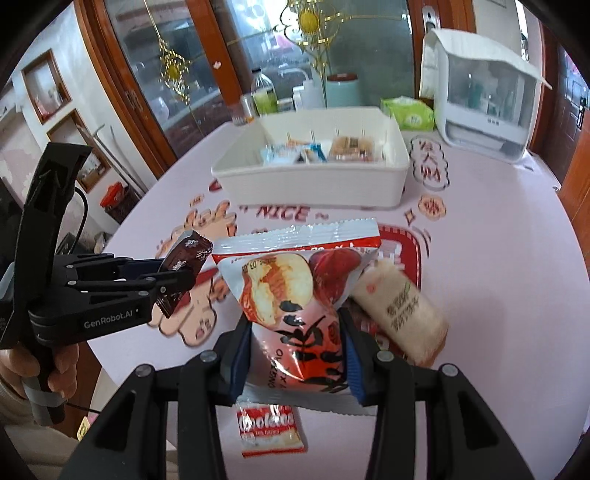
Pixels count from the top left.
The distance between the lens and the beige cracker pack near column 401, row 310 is 212 millimetres.
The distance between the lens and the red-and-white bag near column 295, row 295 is 97 millimetres.
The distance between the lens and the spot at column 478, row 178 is 331 millimetres.
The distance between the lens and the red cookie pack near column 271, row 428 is 179 millimetres.
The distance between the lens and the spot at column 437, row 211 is 308 millimetres.
